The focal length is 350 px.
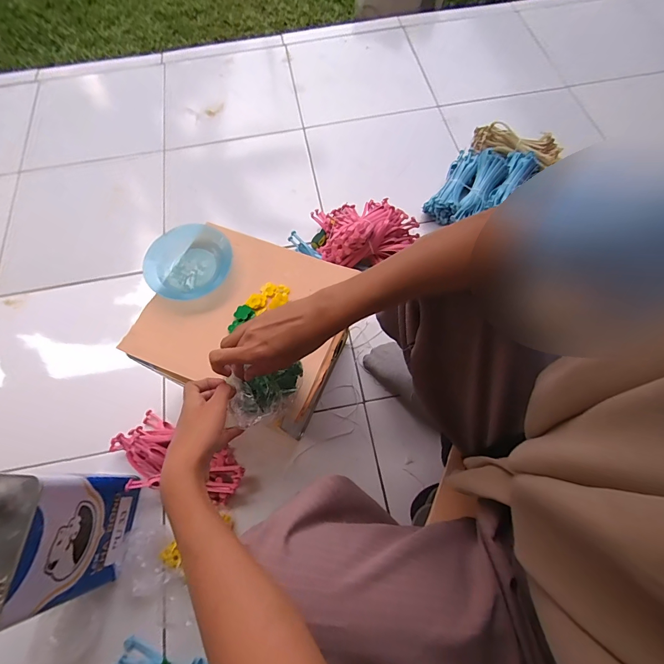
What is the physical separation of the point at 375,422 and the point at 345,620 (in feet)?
1.39

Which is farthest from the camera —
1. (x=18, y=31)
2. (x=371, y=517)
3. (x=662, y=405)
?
(x=18, y=31)

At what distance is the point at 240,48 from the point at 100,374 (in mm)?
1039

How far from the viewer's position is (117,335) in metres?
0.80

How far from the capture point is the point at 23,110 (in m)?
1.04

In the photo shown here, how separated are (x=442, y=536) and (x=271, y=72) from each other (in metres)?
1.31

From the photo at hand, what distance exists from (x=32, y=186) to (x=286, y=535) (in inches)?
43.61

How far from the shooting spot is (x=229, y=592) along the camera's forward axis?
0.758 ft

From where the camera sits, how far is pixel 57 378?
0.75 m

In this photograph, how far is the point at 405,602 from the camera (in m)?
0.30

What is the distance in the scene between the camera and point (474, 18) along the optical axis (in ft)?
3.69

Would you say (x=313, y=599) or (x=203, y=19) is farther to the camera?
(x=203, y=19)

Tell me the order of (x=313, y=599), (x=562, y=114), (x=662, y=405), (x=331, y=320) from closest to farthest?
(x=662, y=405)
(x=313, y=599)
(x=331, y=320)
(x=562, y=114)

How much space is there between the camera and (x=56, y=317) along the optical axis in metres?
0.78

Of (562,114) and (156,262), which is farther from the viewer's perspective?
(562,114)

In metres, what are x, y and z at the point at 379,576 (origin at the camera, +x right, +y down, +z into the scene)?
(0.040, 0.206, 0.298)

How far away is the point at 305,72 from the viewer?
111.5 cm

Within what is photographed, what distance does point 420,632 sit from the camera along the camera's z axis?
0.29 meters

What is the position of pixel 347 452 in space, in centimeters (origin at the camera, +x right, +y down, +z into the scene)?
(3.0, 22.9, 67.1)

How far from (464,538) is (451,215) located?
64.6cm

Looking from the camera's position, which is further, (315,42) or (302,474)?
(315,42)

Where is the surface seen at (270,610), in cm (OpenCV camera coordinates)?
(-4.0, 18.2, 23.0)

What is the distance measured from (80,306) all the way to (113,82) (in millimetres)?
791
